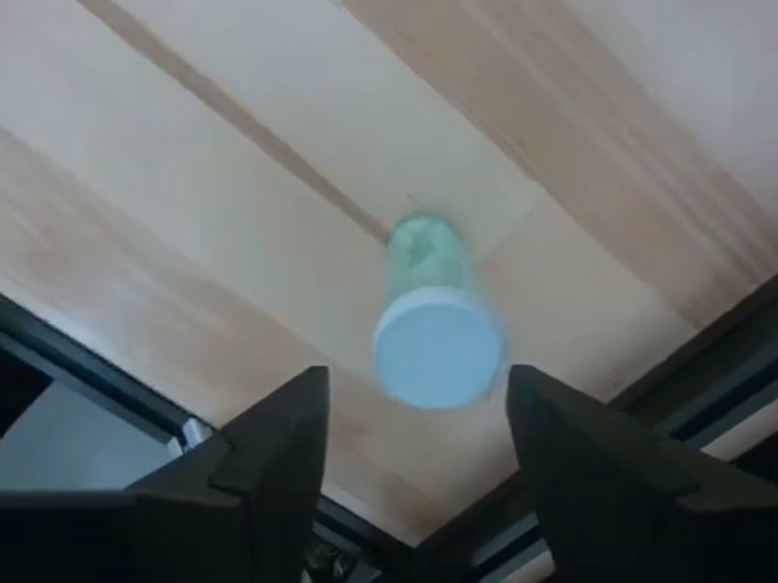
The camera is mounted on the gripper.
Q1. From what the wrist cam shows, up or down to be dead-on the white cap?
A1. up

